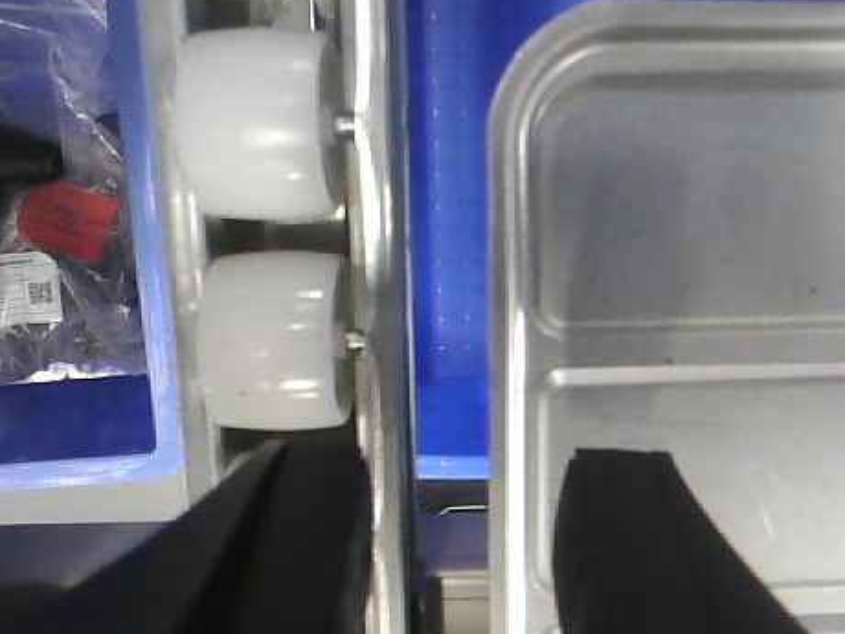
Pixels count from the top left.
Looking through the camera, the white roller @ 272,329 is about 0.150 metres away.
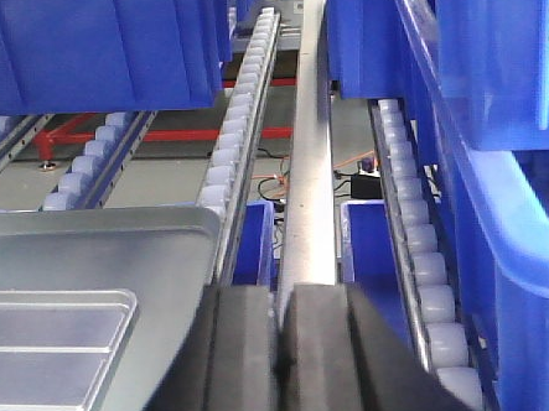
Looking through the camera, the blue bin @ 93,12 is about 0.649 metres away.
